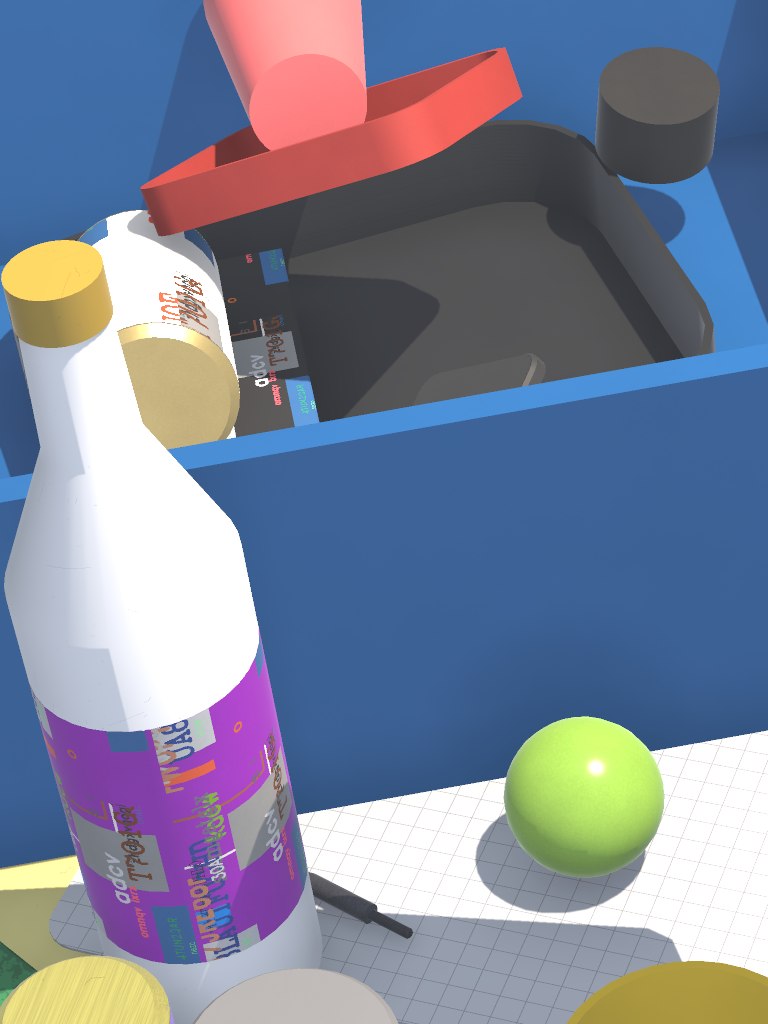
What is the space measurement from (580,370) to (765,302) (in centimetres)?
9.2

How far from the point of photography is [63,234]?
1.401 meters

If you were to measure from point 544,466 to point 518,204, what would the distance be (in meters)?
0.386

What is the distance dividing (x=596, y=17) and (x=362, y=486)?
42.0cm

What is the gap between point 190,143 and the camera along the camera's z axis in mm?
1378

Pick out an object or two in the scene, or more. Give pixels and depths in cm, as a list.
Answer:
- ball (584,797): 103.5 cm
- tray (336,151): 116.7 cm

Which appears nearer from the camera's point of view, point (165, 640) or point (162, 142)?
point (165, 640)

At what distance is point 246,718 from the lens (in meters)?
0.961

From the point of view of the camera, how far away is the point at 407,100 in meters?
1.267

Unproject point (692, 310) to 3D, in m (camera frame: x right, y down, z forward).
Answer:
(0.129, -0.084, 1.251)

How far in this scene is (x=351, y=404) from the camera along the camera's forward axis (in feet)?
4.228

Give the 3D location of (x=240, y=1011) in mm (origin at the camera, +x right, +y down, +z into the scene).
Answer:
(-42, 145, 869)

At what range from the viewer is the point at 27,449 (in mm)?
1298

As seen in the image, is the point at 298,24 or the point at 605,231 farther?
the point at 605,231

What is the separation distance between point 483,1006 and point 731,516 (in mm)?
190

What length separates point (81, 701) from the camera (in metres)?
0.936

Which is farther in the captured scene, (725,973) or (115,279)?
(115,279)

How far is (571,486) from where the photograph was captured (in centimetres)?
103.0
